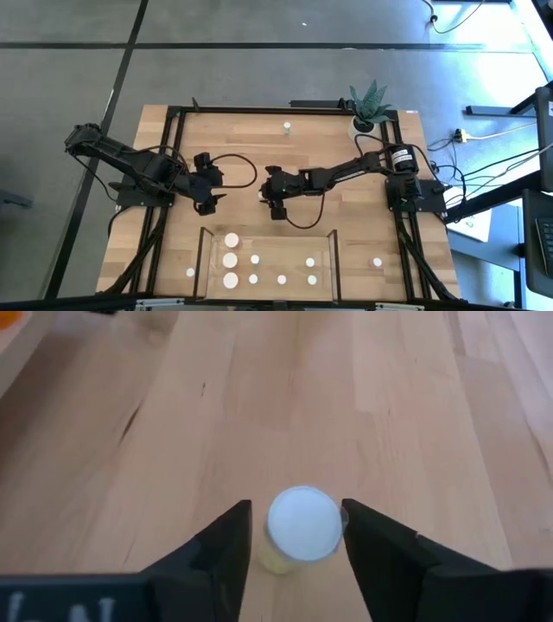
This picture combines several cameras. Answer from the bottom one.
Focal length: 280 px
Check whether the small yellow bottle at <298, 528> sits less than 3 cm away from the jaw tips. yes
